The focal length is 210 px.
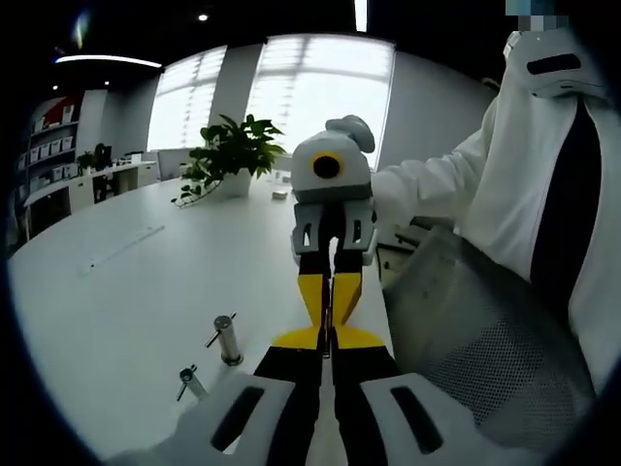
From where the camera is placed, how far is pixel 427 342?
23.6 centimetres

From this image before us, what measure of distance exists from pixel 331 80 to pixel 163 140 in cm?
308.4

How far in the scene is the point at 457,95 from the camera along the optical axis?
170.5 cm

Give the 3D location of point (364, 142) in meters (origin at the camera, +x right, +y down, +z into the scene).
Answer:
(0.040, -0.092, 0.183)

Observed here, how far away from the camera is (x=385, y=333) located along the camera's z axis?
0.903 feet

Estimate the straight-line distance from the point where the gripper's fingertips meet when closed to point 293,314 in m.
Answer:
0.187

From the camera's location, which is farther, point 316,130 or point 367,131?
point 316,130

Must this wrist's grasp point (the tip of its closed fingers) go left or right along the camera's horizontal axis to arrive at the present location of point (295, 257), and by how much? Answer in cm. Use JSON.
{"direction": "left", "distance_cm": 2.8}

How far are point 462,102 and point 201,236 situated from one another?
2.952 metres

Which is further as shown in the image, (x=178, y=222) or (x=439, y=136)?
(x=439, y=136)

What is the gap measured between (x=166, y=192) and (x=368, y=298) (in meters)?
0.965

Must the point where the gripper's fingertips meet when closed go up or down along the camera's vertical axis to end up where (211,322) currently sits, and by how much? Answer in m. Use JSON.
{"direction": "down", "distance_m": 0.058}

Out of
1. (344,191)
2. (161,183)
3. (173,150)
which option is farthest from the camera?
(173,150)

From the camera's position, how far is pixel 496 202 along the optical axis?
0.189 meters

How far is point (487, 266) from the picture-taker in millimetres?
214

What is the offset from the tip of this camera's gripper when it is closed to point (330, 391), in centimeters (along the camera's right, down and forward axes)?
(0.4, 11.1, 6.3)

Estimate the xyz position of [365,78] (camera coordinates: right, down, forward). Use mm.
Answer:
(512, -1927, 1917)

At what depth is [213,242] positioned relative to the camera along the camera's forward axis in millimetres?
436

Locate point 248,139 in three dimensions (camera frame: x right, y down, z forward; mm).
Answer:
(-313, -411, 759)

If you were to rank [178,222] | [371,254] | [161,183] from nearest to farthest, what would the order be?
[371,254] → [178,222] → [161,183]

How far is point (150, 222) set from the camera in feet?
1.475

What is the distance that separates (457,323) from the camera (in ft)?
0.711

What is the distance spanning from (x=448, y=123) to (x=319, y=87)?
1647mm

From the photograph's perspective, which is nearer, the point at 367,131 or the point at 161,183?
the point at 367,131

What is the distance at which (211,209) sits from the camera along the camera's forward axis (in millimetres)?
634

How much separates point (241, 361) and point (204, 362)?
0.046 metres

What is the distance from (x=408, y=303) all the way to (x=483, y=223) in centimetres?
17.7
